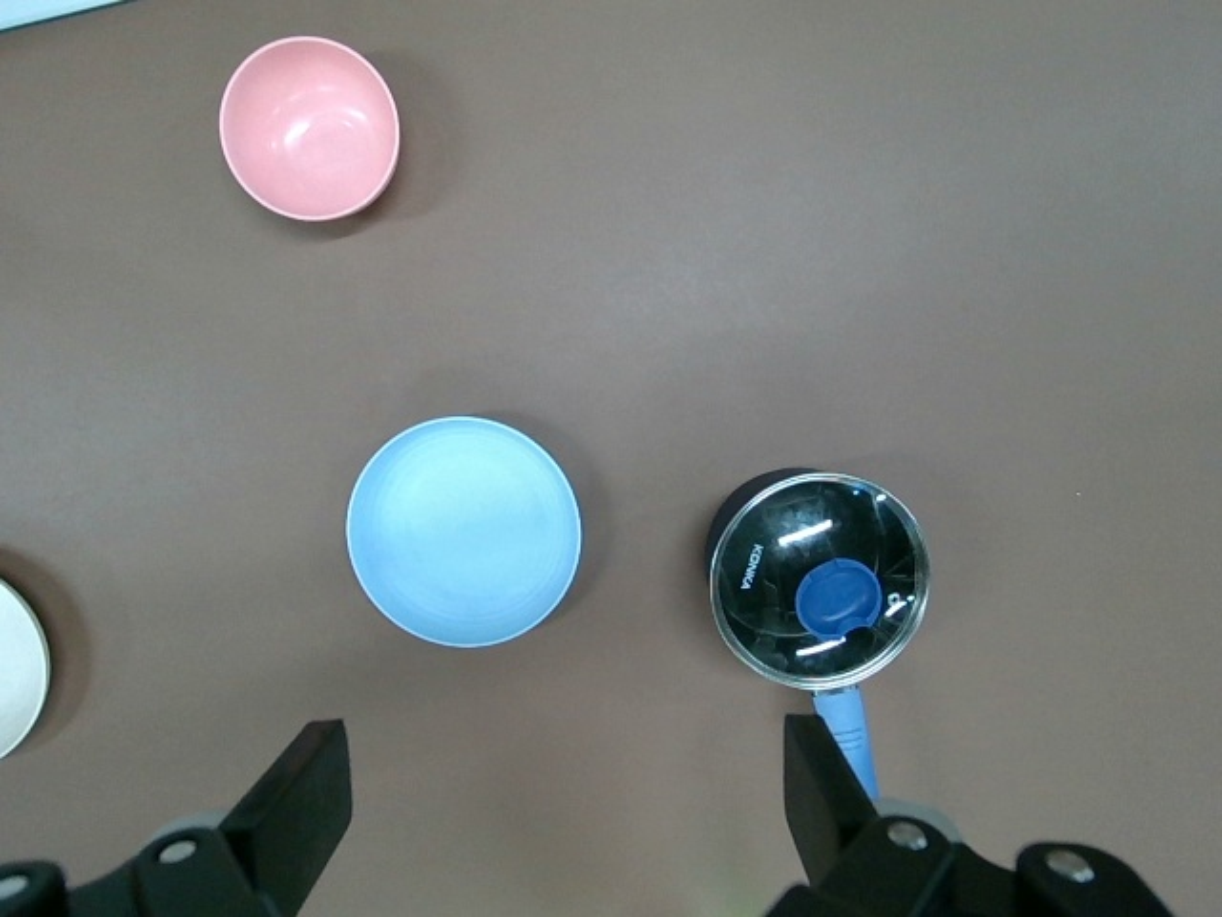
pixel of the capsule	Capsule not found
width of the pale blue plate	192 millimeters
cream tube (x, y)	Not in view
